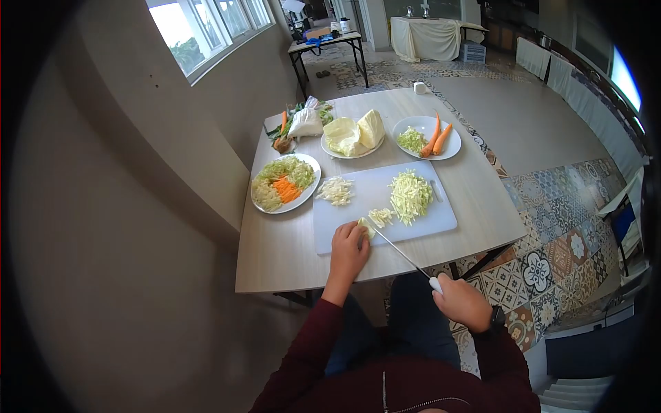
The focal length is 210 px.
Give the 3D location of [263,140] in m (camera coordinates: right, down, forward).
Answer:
(-0.288, -0.294, 0.805)

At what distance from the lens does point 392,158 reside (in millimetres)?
615

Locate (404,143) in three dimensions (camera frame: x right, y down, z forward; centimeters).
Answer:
(21.2, -20.7, 59.2)

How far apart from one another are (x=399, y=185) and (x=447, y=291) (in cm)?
30.0

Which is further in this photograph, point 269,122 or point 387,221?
point 269,122

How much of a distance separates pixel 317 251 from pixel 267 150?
1.547 ft

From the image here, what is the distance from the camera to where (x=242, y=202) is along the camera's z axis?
647 mm

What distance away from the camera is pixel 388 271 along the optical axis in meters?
0.442

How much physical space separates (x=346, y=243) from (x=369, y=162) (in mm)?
301

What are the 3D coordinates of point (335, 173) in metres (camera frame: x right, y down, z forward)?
(0.004, -0.115, 0.626)

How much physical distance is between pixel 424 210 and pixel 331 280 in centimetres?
27.1

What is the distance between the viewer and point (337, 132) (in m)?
0.666

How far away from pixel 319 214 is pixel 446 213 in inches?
12.84

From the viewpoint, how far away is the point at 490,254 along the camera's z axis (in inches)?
22.24

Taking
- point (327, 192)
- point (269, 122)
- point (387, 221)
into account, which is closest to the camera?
point (387, 221)

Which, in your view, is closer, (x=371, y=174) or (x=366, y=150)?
(x=371, y=174)

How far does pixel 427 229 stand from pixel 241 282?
0.489 meters

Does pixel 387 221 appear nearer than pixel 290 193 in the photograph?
Yes

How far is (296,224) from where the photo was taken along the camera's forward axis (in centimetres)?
55.6

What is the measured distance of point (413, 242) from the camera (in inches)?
18.19

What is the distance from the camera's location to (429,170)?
1.790 ft

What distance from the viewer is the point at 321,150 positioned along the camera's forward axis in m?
0.690

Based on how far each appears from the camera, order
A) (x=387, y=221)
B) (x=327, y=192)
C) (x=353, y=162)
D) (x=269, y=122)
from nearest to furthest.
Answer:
(x=387, y=221) < (x=327, y=192) < (x=353, y=162) < (x=269, y=122)
